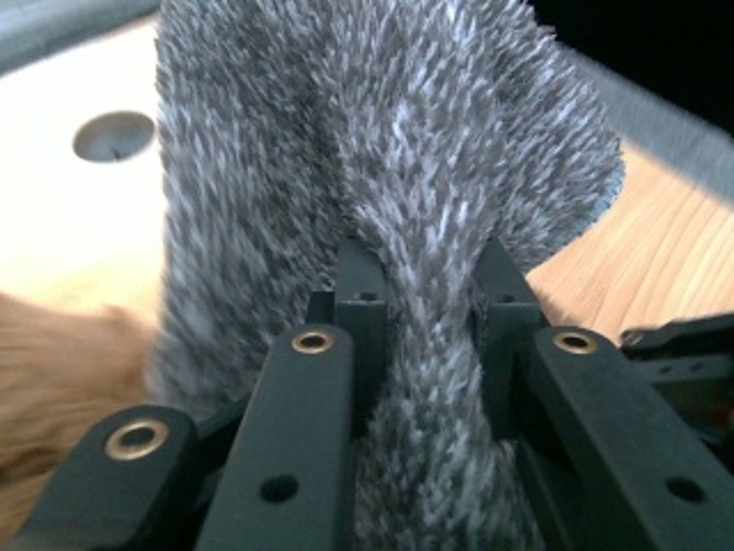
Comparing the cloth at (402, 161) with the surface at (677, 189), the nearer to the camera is the cloth at (402, 161).
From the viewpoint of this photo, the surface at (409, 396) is 0.082 m away.
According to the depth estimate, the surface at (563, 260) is 0.277 m from the camera.
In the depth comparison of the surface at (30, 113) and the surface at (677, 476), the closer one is the surface at (677, 476).
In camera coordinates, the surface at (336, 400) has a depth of 0.063 m.
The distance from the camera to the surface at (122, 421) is 0.064 m.
